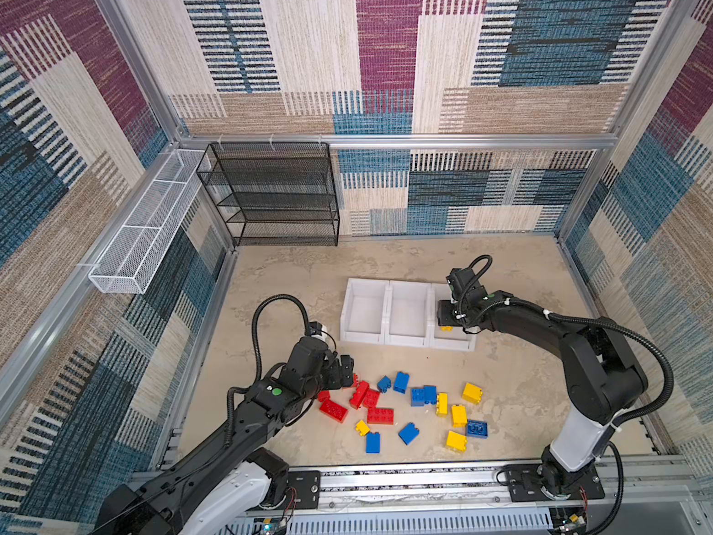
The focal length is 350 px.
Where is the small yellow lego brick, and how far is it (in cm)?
(363, 429), 81.7 cm
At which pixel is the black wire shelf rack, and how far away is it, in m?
(264, 194), 1.113 m
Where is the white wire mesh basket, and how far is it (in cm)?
(129, 263), 71.3 cm
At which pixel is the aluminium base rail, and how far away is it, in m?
(457, 497), 0.740 m
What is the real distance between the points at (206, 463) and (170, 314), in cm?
57.7
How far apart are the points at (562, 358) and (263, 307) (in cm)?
51.9
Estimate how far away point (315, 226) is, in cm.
122.0
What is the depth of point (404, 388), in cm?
87.5
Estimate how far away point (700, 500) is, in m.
0.738
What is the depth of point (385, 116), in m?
0.927
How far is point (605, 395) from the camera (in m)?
0.482
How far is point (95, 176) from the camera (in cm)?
69.1
